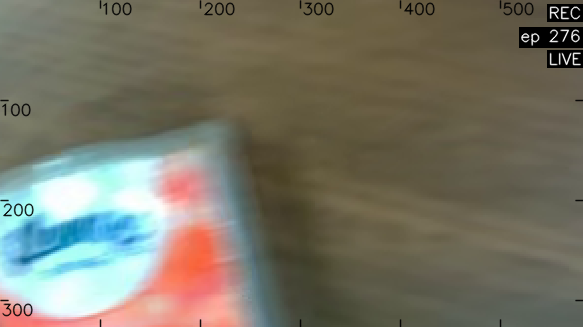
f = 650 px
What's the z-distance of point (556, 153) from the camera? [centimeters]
13.4 cm

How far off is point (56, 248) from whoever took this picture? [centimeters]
11.5 cm

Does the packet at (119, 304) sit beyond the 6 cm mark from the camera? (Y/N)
Y

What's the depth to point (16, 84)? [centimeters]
13.1 cm

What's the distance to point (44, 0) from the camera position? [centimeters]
12.7 cm

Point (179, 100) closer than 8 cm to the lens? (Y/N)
N

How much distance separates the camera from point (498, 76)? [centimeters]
13.1 cm

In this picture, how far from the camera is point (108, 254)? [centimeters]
11.5 cm

